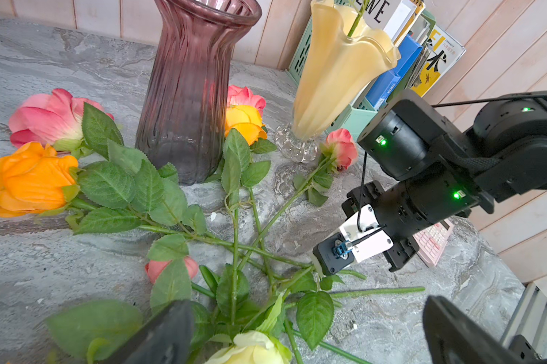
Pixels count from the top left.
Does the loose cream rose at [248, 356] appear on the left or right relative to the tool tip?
left
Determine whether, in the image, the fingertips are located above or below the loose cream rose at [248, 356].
above
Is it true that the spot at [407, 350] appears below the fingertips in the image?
yes
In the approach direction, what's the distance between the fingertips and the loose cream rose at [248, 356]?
around 31 mm
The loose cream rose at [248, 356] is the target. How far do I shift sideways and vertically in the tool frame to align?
left by 40 mm, down by 92 mm
